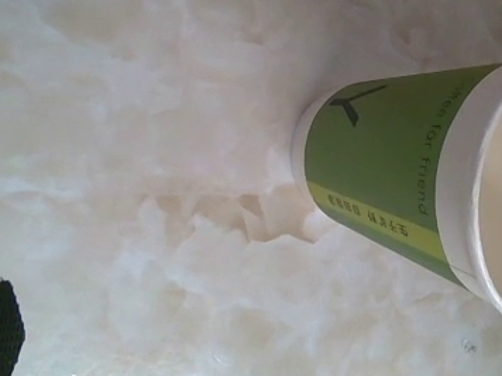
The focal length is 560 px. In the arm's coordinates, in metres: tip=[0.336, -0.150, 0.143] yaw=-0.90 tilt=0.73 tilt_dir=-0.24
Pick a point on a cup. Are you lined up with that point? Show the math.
Cup: at (467, 169)
Going straight down, the gripper lands at: (83, 195)
Offset right in the picture ≈ 0.074 m
Offset up in the picture ≈ 0.016 m
Picture right, in the arm's axes = (cos(yaw), sin(yaw)) = (cos(-0.90), sin(-0.90)) = (0.622, -0.783)
Picture up, in the arm's axes = (-sin(yaw), cos(yaw)) = (0.783, 0.622)
Move = offset right × picture right + offset up × picture up = 0.074 × (0.622, -0.783) + 0.016 × (0.783, 0.622) = (0.059, -0.048) m
New position = tip + move = (0.336, -0.150) + (0.059, -0.048) = (0.395, -0.198) m
Length of the move = √(0.059² + (-0.048)²) = 0.076 m
Lined up (within 0.02 m)? 0.076 ≥ 0.02, so no
